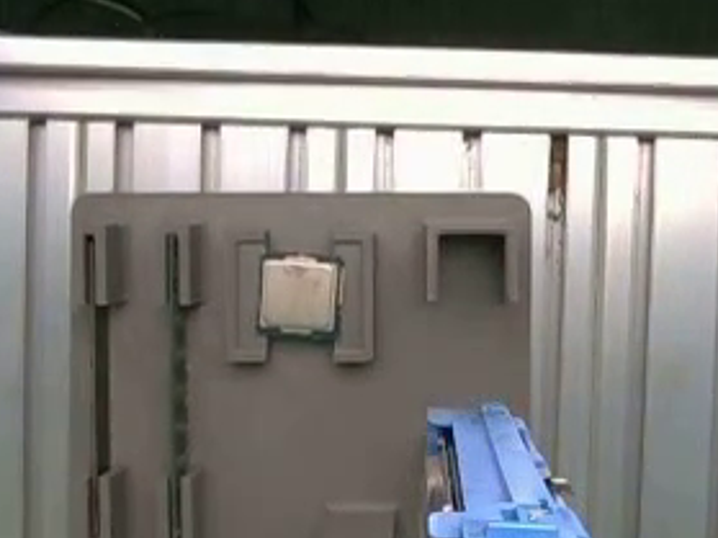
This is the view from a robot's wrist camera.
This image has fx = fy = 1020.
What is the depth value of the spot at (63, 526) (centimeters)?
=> The spot at (63, 526) sits about 48.4 centimetres away.
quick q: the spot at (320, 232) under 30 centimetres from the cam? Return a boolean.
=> false
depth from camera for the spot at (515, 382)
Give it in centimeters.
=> Close to 45.8 centimetres.
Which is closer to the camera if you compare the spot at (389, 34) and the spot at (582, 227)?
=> That would be the spot at (582, 227).
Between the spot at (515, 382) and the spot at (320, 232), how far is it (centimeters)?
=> Roughly 11.1 centimetres.
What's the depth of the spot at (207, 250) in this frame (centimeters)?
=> Roughly 46.1 centimetres from the viewpoint.
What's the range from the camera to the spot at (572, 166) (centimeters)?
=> Its depth is about 46.2 centimetres.
